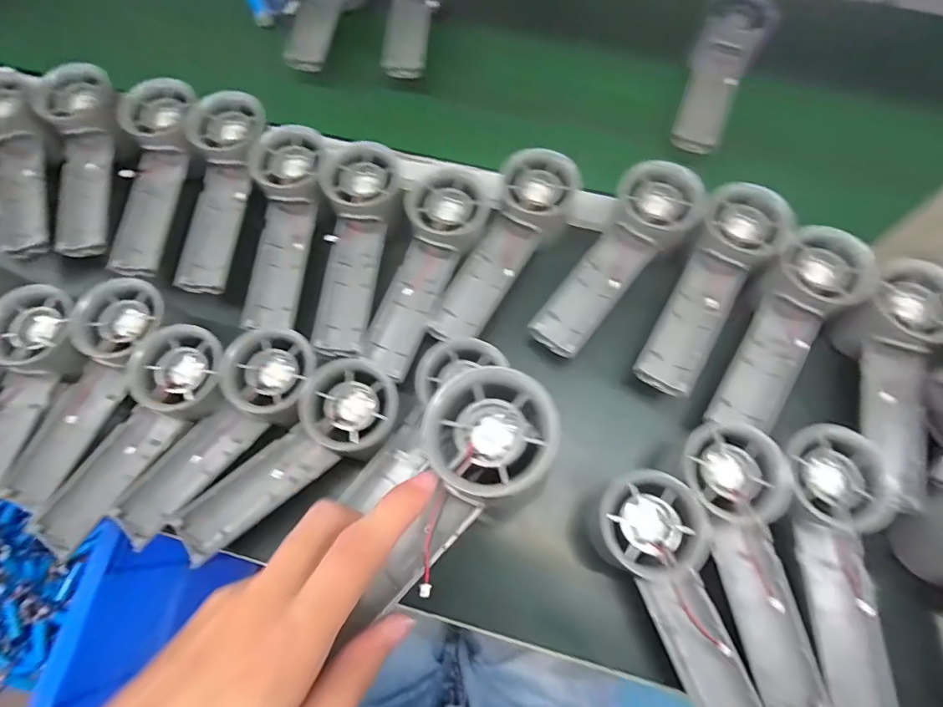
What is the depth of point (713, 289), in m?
0.315
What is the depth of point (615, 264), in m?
0.337
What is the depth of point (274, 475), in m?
0.288
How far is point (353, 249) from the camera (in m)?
0.339
